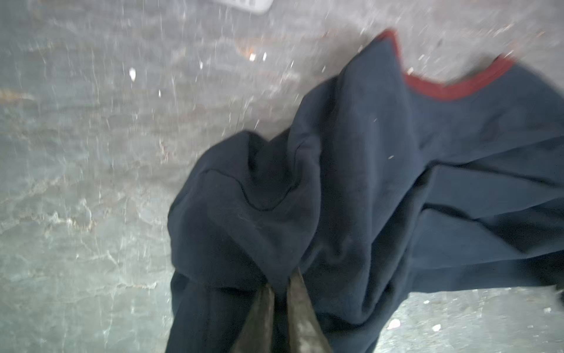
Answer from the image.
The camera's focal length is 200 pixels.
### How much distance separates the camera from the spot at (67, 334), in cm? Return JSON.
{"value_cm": 17.6}

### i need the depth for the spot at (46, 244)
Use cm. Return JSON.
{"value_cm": 18.3}

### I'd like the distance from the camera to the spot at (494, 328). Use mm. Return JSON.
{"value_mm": 229}

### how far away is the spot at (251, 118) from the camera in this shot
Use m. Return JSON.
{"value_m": 0.223}

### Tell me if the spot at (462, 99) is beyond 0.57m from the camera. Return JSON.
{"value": false}

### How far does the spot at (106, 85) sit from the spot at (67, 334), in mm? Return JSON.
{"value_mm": 222}

